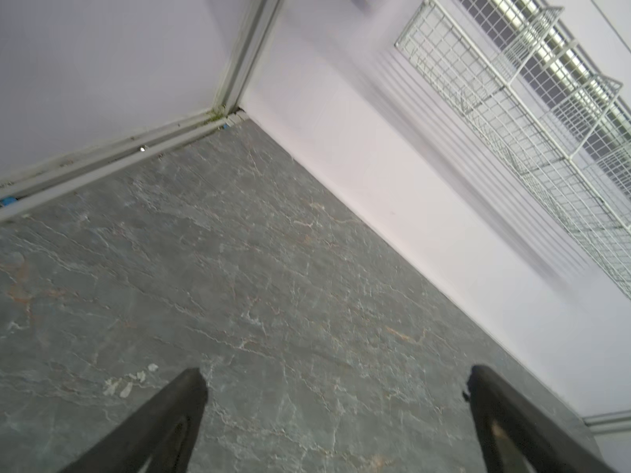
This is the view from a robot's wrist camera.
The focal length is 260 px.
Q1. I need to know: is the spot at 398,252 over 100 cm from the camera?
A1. no

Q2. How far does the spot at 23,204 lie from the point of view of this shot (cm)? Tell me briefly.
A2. The spot at 23,204 lies at roughly 25.4 cm from the camera.

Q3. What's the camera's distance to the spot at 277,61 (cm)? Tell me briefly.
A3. In this image, the depth of the spot at 277,61 is roughly 48.8 cm.

